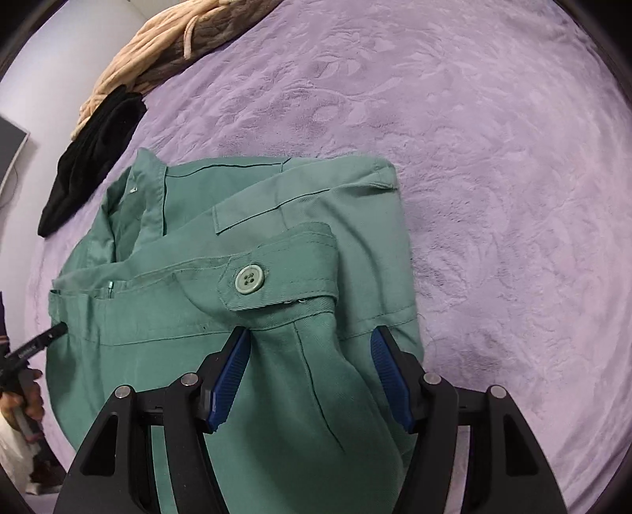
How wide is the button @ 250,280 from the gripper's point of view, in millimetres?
16 millimetres
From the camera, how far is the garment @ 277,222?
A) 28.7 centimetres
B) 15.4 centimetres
B) 15.4 centimetres
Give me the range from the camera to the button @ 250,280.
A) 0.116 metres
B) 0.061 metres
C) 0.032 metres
A) 0.116 metres
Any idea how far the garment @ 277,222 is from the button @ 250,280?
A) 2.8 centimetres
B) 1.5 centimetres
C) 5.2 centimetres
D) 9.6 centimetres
C) 5.2 centimetres
